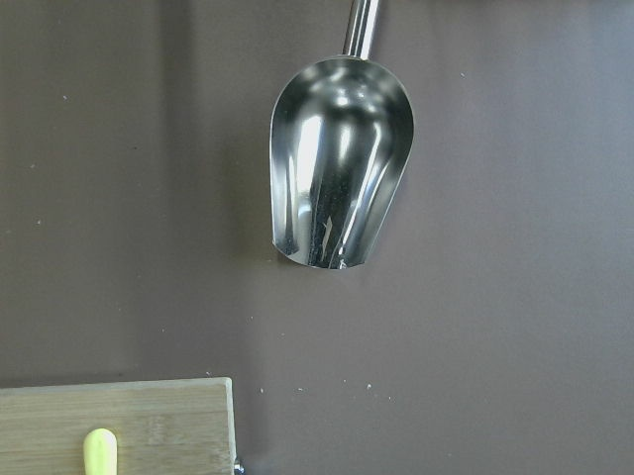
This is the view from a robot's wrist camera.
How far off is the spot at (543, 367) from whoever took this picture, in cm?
~34.5 cm
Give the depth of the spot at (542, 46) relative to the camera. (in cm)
~34.6 cm
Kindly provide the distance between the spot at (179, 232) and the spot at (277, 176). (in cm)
~9.0 cm
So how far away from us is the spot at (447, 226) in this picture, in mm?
~345 mm
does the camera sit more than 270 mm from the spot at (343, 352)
Yes
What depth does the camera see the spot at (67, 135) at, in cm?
~34.3 cm
